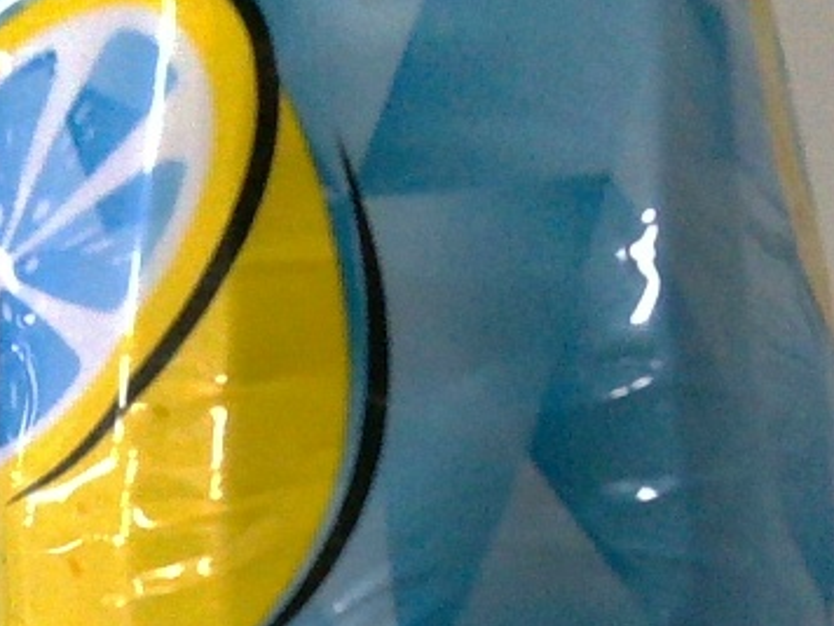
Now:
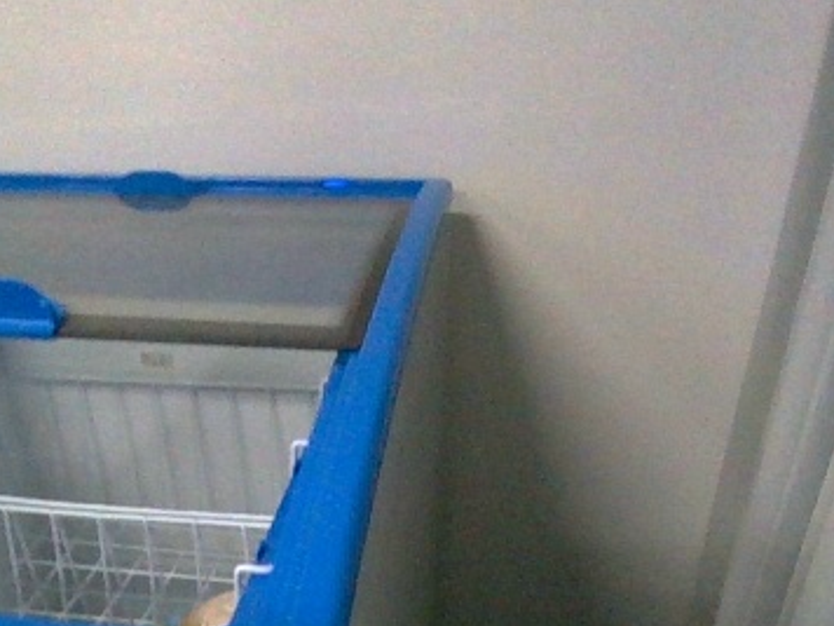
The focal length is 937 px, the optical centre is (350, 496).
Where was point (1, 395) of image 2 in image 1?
hidden
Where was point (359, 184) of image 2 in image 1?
hidden
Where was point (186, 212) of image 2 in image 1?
hidden
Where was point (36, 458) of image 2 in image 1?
out of view
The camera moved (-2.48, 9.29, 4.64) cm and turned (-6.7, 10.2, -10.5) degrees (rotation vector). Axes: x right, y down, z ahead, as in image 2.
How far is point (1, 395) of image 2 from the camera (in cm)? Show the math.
Match in image 1: hidden, so can't triangulate
Estimated depth ~ 86.1 cm
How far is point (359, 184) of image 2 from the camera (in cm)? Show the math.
Match in image 1: hidden, so can't triangulate
Estimated depth ~ 76.7 cm
